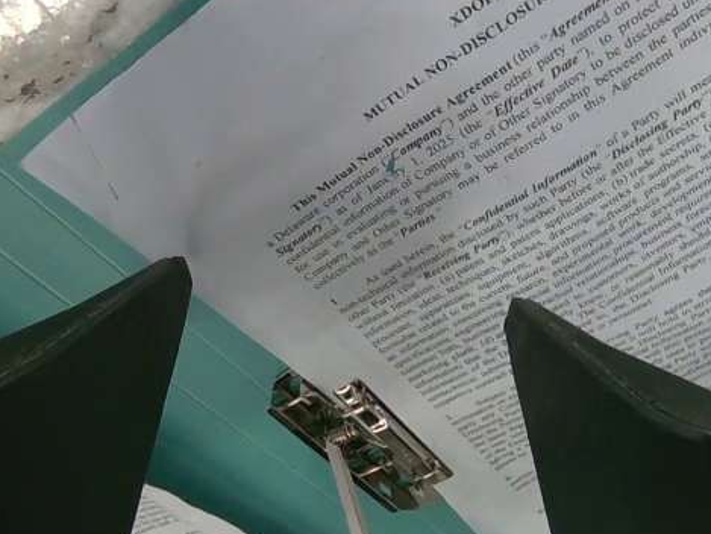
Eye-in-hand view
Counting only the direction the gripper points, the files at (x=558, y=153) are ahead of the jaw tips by 1.4 inches.
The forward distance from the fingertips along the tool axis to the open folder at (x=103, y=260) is 0.8 inches.
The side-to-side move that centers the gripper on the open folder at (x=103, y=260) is 2.7 inches left.
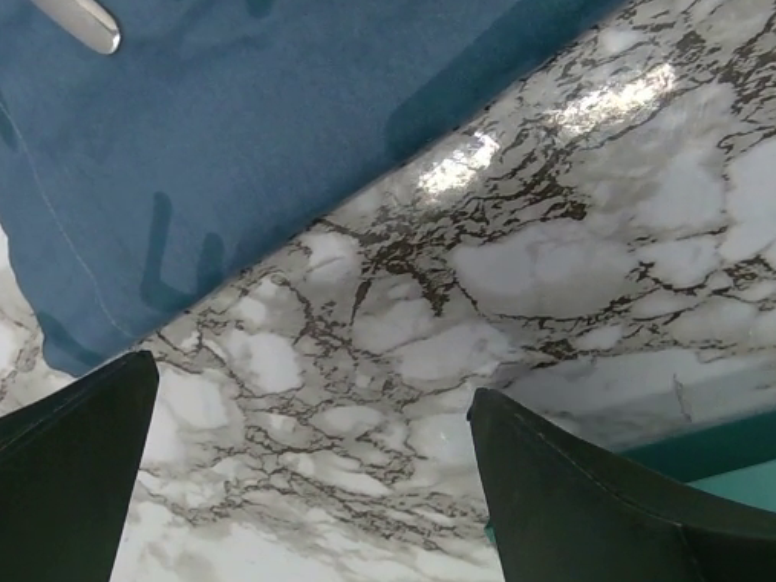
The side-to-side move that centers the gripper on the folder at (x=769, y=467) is 3.9 inches right.
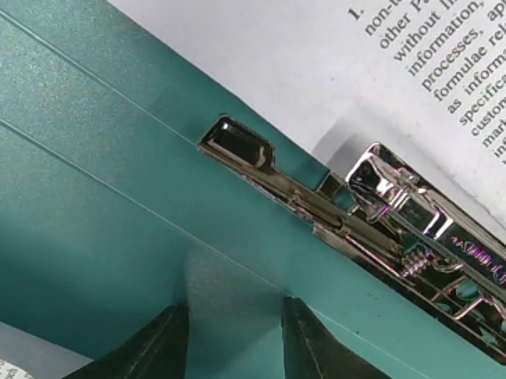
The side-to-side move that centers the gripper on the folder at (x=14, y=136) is 1.8 inches left.
